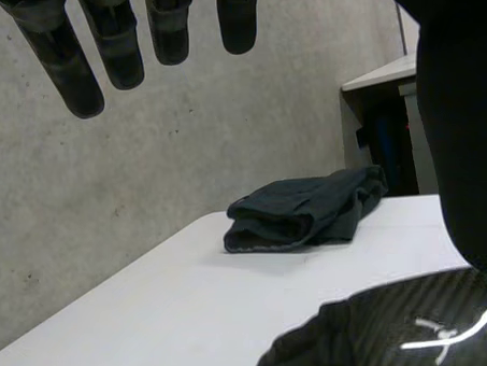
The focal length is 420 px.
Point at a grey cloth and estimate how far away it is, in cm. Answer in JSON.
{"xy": [290, 213], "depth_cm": 64.2}
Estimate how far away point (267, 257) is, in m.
0.672
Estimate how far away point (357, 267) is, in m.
0.561
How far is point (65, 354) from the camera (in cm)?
56.3
